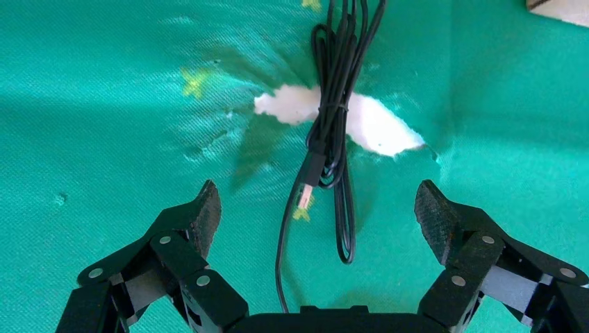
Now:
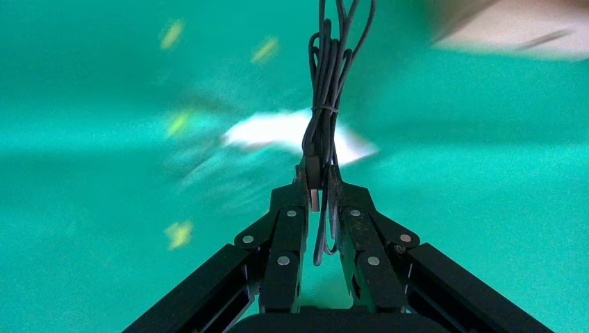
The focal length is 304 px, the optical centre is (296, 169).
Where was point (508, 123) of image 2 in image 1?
out of view
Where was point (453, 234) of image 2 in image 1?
hidden
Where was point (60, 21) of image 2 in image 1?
out of view
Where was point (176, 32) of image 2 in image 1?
out of view
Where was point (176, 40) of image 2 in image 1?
out of view
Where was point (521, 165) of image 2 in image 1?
out of view
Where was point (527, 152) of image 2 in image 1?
out of view
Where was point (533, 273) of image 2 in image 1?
out of view
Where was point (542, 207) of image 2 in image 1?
out of view
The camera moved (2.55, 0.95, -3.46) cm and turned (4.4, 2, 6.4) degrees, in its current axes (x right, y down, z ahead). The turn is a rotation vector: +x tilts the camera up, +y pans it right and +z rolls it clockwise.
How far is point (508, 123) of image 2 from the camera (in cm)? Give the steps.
In image 1: out of view, so can't triangulate
Estimated depth: about 28.0 cm
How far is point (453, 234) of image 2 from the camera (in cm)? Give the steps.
In image 1: hidden, so can't triangulate
Estimated depth: about 25.5 cm
